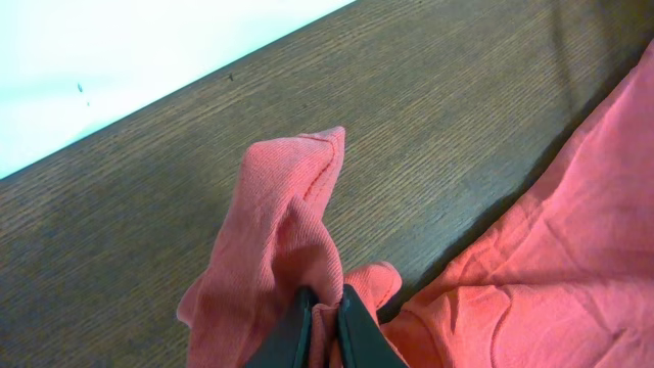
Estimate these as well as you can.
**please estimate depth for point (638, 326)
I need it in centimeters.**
Around 20.3 cm.

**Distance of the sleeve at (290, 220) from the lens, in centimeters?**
Around 10.4 cm.

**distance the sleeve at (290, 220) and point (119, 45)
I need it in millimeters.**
Around 129 mm.

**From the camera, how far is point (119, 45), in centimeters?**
Around 15.7 cm.

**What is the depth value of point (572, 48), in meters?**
Around 0.263 m.

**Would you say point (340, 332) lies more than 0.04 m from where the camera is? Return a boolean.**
True

